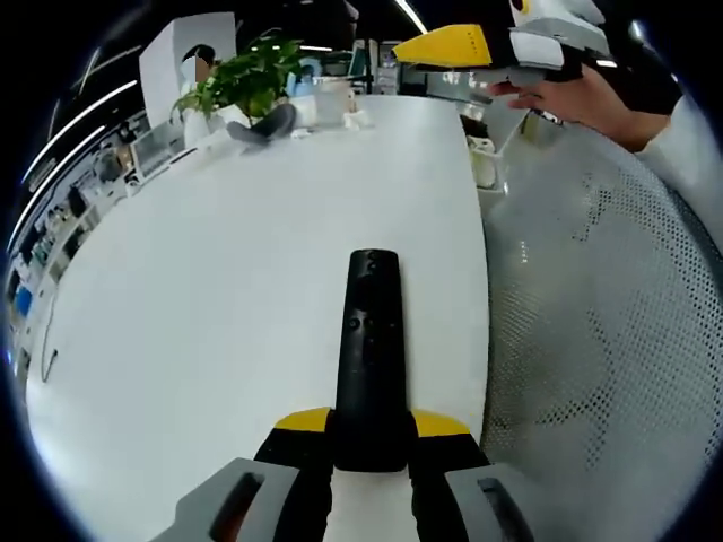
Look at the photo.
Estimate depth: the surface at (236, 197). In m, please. 0.280 m
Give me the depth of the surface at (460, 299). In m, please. 0.172 m
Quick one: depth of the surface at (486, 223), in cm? 23.3 cm
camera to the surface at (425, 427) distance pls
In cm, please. 8.6 cm
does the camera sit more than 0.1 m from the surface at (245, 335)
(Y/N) Y
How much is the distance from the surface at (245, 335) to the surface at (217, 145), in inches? 30.3 in
